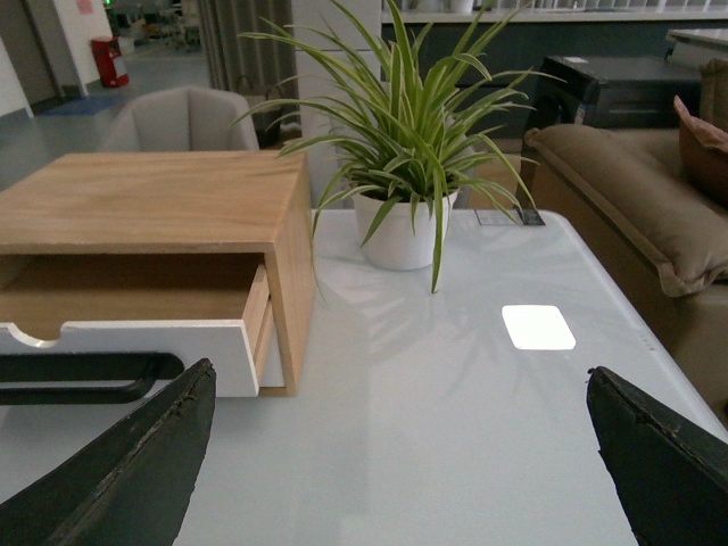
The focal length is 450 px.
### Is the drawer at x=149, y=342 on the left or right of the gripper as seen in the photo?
Left!

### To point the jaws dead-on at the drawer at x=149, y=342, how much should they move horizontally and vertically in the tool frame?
You'd move 0.17 m to the left and 0.15 m down.

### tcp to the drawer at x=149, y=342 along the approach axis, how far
0.20 m along the approach axis.

